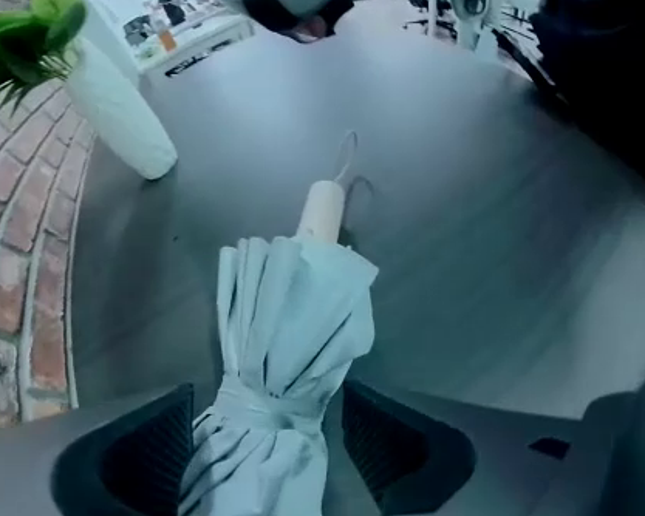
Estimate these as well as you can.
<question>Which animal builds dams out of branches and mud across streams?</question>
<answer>Beavers build dams across streams using branches and mud.</answer>
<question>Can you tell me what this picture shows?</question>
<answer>A folded light blue umbrella with a pale handle lies on a dark table between my black gripper fingers, with a white vase of green leaves and some brickwork off to the left.</answer>
<question>Depth of the point at (208, 345) from the viewer?</question>
<answer>It's roughly 166 mm from the lens.</answer>
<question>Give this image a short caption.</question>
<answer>Folded umbrella on a dark table</answer>
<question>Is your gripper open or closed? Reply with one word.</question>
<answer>Open</answer>
<question>closer to camera: the point at (421, 91) or the point at (426, 345)?</question>
<answer>The closer one is the point at (426, 345).</answer>
